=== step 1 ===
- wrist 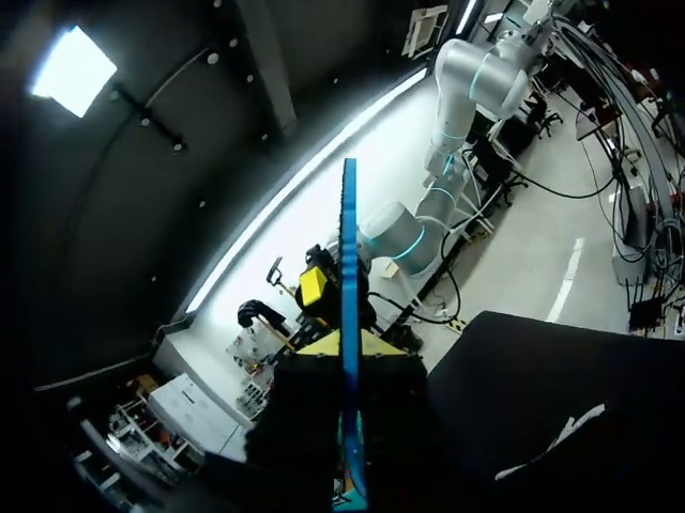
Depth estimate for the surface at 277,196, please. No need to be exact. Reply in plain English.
The estimated depth of the surface at 277,196 from the camera is 2.9 m.
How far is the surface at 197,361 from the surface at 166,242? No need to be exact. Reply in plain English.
In the real scene, the surface at 197,361 and the surface at 166,242 are separated by 1.9 m, point to point.
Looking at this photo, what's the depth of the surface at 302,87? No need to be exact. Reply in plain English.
The range from the camera to the surface at 302,87 is 2.7 m.
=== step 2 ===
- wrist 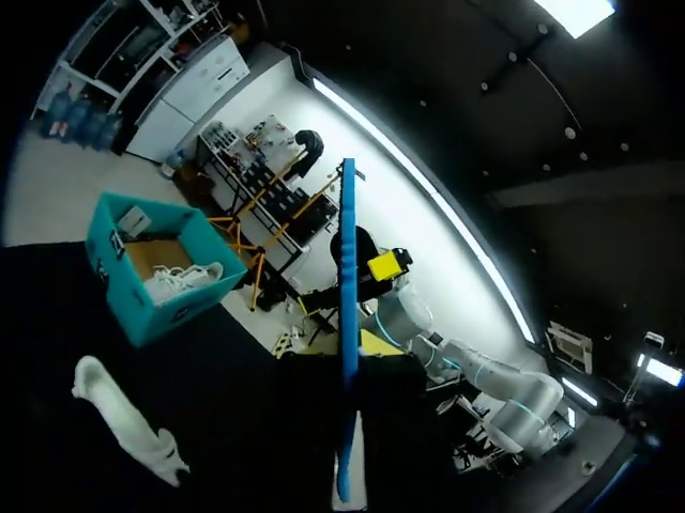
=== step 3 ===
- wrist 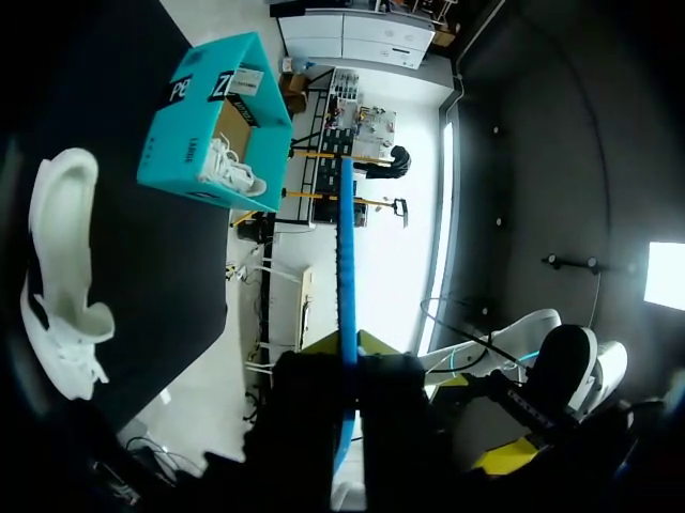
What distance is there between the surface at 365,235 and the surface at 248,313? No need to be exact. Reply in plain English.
The real-world distance between the surface at 365,235 and the surface at 248,313 is approximately 1.9 m.
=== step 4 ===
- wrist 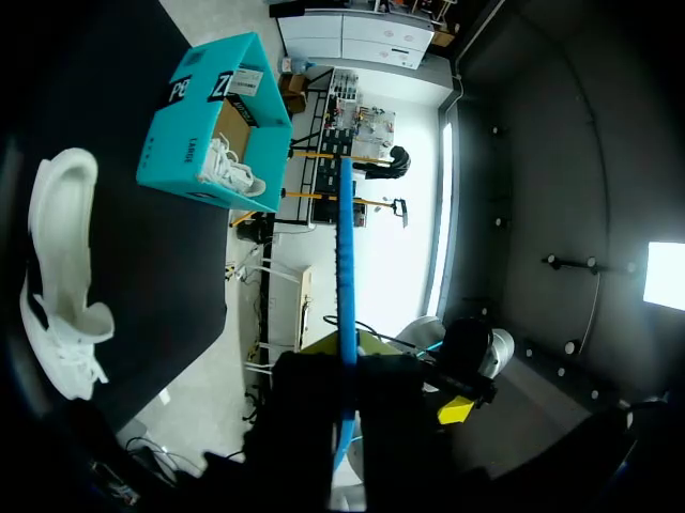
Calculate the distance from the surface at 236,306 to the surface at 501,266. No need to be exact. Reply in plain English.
The Euclidean distance from the surface at 236,306 to the surface at 501,266 measures 3.6 m.
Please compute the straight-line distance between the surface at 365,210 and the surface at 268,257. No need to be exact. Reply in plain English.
A string stretched from the surface at 365,210 to the surface at 268,257 would measure 1.5 m.
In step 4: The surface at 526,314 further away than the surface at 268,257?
No.
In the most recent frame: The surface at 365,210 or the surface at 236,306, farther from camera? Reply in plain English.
From the camera's viewpoint, the farther of the surface at 365,210 and the surface at 236,306 is the surface at 365,210.
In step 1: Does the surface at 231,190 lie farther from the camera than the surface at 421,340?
Yes.
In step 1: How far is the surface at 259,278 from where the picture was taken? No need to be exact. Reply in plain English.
From the lens, the surface at 259,278 is about 3.1 m away.
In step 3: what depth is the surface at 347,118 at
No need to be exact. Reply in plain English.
Looking through the camera, the surface at 347,118 is about 2.9 m away.
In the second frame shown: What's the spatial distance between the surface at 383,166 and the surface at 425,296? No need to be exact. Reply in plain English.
The surface at 383,166 and the surface at 425,296 are 2.0 m apart.
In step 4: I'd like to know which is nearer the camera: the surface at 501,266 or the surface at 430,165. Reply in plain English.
Between the surface at 501,266 and the surface at 430,165, the one closer to the camera is the surface at 501,266.
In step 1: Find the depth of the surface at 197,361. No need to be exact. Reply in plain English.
The estimated depth of the surface at 197,361 from the camera is 2.6 m.
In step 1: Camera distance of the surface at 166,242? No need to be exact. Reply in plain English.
The surface at 166,242 is at a depth of 2.6 m.
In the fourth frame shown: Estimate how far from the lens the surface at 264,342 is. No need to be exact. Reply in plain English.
The range from the camera to the surface at 264,342 is 3.3 m.
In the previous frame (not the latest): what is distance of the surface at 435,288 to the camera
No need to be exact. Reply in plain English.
The distance between the lens and the surface at 435,288 is 3.0 m.
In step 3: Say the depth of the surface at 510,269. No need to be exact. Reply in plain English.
Seen from the camera, the surface at 510,269 lies at a depth of 2.5 m.
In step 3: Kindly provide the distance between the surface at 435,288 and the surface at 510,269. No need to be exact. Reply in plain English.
The surface at 510,269 lies at a distance from the surface at 435,288 of about 1.1 m.
